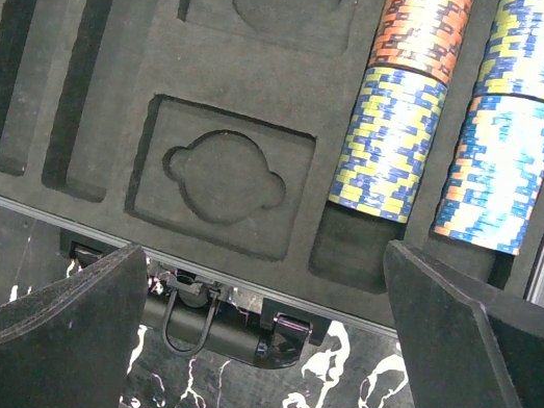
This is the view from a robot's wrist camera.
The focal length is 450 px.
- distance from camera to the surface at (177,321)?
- 271 mm.
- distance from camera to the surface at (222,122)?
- 242 mm.
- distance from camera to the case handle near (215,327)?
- 268 mm.
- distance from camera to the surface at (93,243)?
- 249 mm.
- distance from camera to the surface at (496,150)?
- 196 mm.
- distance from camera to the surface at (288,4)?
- 245 mm.
